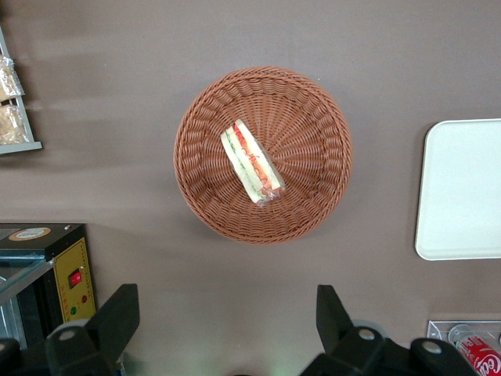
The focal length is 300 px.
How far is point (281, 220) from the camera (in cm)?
55.2
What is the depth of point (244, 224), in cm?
54.9
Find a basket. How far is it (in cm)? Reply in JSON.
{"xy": [313, 126], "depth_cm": 52.1}
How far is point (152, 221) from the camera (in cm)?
58.5
